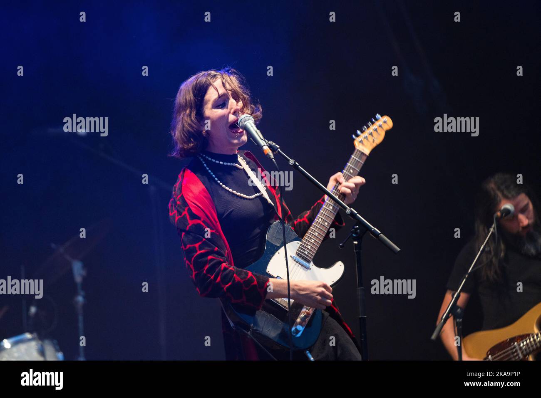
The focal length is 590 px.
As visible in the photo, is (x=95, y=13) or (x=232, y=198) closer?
(x=232, y=198)

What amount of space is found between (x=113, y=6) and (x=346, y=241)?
6.66 feet

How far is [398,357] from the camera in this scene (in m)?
3.62

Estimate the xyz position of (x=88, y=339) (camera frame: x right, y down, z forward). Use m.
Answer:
(-1.08, 0.83, 3.49)

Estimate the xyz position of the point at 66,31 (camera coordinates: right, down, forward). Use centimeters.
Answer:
(-122, -101, 354)

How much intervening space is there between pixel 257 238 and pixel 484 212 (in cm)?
156

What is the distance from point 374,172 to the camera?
146 inches

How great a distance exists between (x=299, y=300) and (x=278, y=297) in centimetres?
10

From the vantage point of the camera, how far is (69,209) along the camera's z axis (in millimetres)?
3543

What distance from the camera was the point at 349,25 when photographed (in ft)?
12.0

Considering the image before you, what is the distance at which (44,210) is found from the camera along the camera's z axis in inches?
139

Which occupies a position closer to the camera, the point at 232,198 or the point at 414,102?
the point at 232,198

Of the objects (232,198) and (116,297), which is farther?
(116,297)

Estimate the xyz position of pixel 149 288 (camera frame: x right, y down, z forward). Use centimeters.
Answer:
(-73, 54, 356)

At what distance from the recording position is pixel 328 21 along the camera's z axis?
3.65 m

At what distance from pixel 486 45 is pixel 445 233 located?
120 cm

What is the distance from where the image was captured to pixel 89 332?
138 inches

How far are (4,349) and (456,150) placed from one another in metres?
2.90

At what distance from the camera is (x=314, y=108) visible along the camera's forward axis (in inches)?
145

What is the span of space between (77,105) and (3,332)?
1.41 m

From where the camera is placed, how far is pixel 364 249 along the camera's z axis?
373cm
